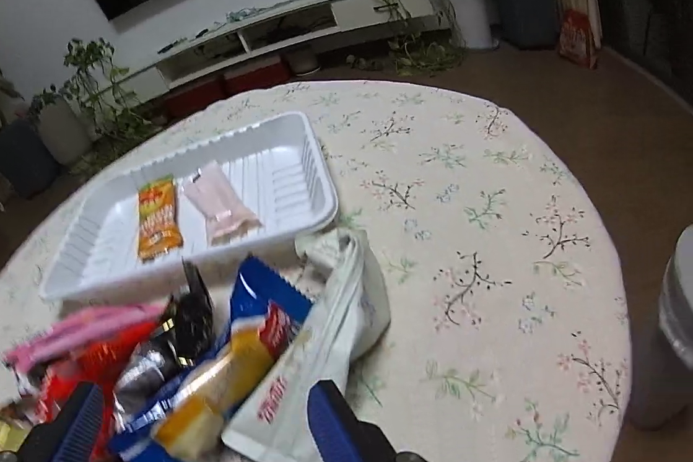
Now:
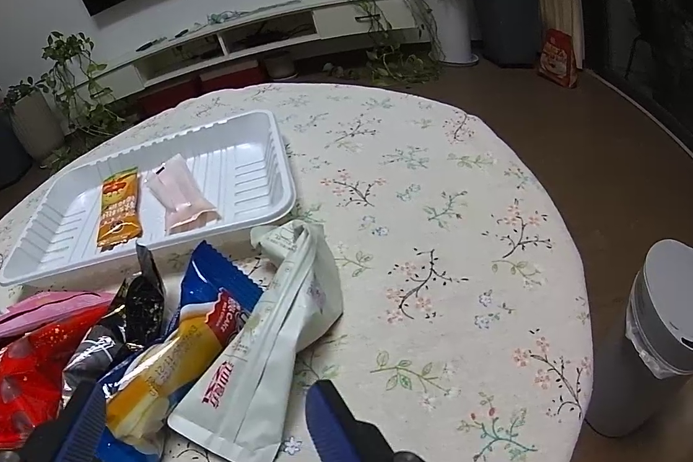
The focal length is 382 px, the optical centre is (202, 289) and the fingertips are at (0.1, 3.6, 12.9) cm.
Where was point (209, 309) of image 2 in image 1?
[260, 324]
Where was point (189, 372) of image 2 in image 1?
[243, 388]
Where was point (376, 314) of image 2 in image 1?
[424, 322]
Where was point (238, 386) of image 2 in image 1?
[292, 401]
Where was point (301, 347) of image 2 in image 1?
[353, 359]
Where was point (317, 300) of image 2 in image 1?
[367, 312]
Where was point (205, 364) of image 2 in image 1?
[258, 379]
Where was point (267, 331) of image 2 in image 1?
[321, 345]
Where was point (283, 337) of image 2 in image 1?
[337, 351]
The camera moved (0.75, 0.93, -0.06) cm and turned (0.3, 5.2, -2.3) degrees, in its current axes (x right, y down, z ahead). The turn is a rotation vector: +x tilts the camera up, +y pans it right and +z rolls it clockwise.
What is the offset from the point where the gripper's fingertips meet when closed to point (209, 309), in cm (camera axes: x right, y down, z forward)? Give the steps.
Same point in image 1: (260, 324)
Lens distortion: small
Corrected for the turn = (260, 324) rotated by (-0.3, -5.2, 2.3) degrees = (223, 327)
Shift in y = 327 − 309 = 18 px
Pixels from centre = 327 − 289 = 38 px
Depth = (focal length × move down − pixels from centre × move ahead) / shift = (382 × 0.93 − 38 × (-0.06)) / 18 = (355.26 − (-2.28)) / 18 = 357.54 / 18 = 19.9 cm
Right of the camera = (x − centre x) × depth / focal length = (209 − 202) × 19.9 / 382 = 0.4 cm
Down from the camera = (y − centre y) × depth / focal length = (309 − 289) × 19.9 / 382 = 1.0 cm
Offset = (right, down, depth) − fingertips = (0.4, 1.0, 19.9) − (0.1, 3.6, 12.9) = (0.3, -2.6, 7.0) cm
Between the fingers? no
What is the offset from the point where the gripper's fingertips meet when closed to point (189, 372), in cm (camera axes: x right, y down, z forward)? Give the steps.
Same point in image 1: (243, 388)
Lens distortion: too large to triangulate
Depth ≈ 18.4 cm
Right of the camera = (x − centre x) × depth / focal length = (189 − 202) × 18.4 / 382 = -0.6 cm
Down from the camera = (y − centre y) × depth / focal length = (372 − 289) × 18.4 / 382 = 4.0 cm
Offset = (right, down, depth) − fingertips = (-0.6, 4.0, 18.4) − (0.1, 3.6, 12.9) = (-0.7, 0.4, 5.5) cm
Between the fingers? no
